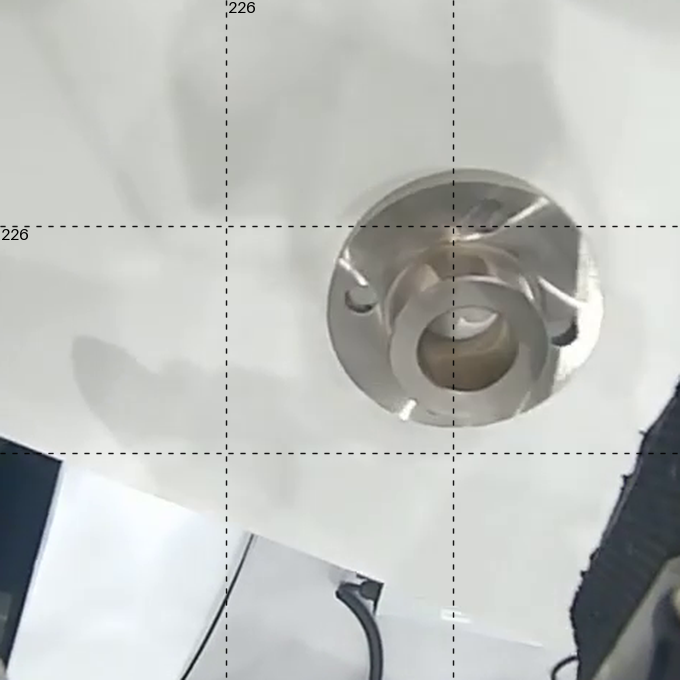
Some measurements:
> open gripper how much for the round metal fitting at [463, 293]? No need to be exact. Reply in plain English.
56 millimetres wide.
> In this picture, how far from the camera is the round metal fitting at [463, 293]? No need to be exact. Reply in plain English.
That's 128 millimetres.
